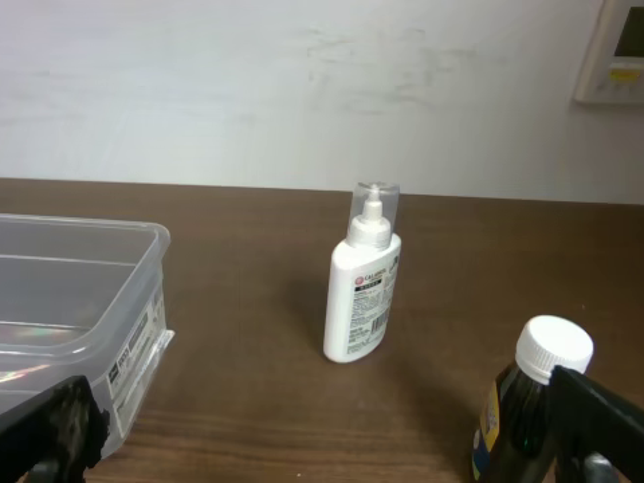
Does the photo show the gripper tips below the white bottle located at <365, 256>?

Yes.

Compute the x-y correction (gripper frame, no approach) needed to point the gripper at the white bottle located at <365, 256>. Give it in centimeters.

To line the gripper up with the white bottle located at <365, 256> in its own frame, it should move 4.0 cm right and 5.9 cm down.

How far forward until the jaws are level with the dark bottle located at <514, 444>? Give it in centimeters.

The dark bottle located at <514, 444> is 8.6 cm ahead.

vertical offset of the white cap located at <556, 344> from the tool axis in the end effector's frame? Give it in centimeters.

The gripper's vertical error to the white cap located at <556, 344>, expressed in its own frame, is 5.6 cm down.

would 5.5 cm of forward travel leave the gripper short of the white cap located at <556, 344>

yes

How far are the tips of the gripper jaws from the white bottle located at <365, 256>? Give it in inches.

About 7.9 in from the white bottle located at <365, 256>.

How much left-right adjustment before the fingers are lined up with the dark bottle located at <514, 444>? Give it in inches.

4.2 in right, approximately.

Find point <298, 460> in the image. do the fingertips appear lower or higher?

In the image, the fingertips appear higher than point <298, 460>.

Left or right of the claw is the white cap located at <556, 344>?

My answer: right.

